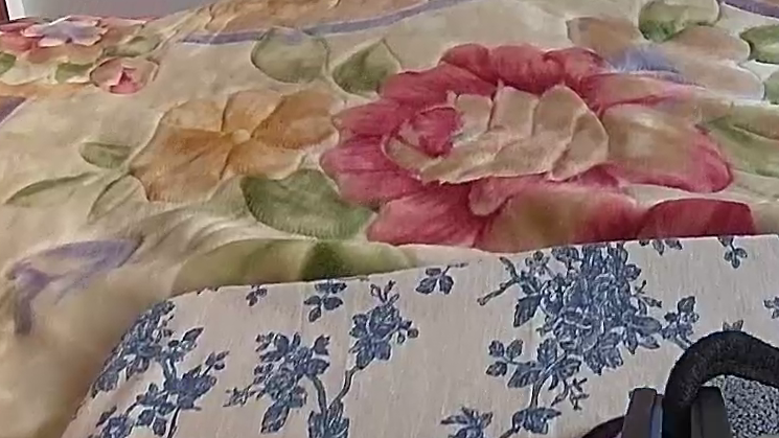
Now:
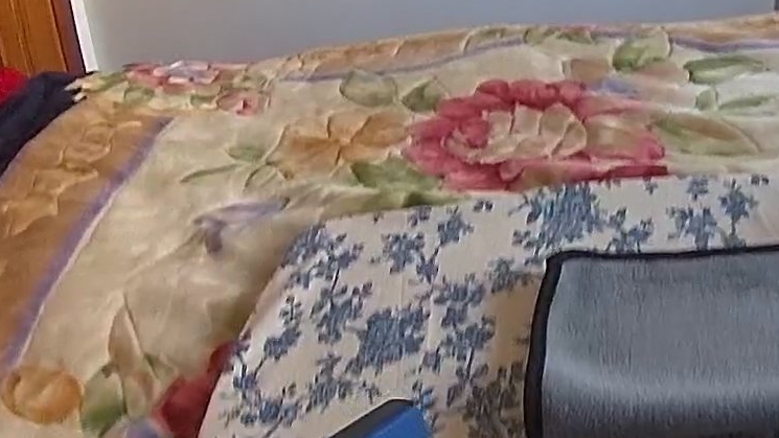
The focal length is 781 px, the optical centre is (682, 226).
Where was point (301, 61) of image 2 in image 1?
[211, 14]
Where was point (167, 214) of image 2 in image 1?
out of view
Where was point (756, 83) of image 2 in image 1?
out of view
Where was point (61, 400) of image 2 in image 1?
out of view
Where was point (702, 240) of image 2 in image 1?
out of view
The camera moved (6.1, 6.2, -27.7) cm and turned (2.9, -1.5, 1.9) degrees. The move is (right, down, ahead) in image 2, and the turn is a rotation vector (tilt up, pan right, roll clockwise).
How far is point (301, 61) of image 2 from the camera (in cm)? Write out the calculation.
Same point in image 1: (211, 14)
Lens distortion: too large to triangulate
Depth ≈ 95.2 cm
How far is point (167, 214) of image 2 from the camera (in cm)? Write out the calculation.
Same point in image 1: out of view, so can't triangulate
Depth ≈ 61.6 cm
